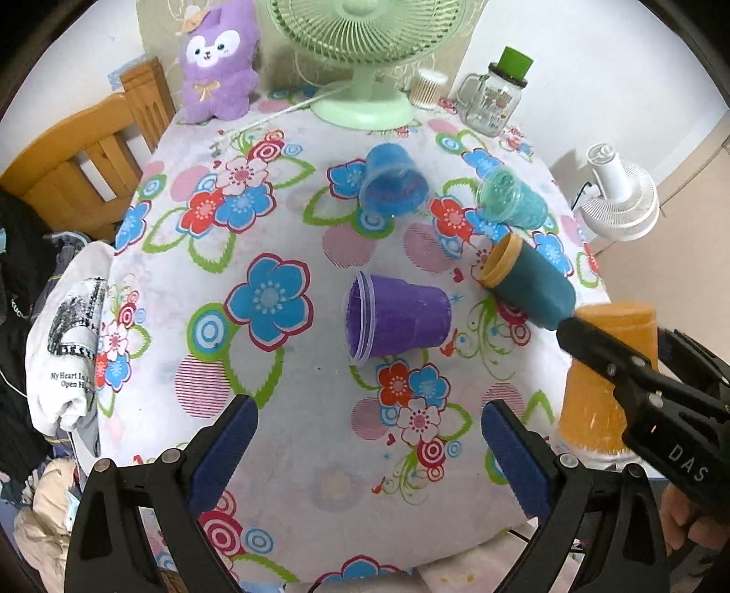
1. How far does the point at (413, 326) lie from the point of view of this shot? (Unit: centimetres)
20.5 cm.
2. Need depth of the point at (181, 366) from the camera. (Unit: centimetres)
21.9 cm.
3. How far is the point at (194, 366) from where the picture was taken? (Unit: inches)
8.7 in.
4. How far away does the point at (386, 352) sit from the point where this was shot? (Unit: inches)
8.2 in.
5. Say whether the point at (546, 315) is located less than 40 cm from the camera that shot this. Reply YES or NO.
YES.
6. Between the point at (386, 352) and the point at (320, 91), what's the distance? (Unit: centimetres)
44.3 cm.
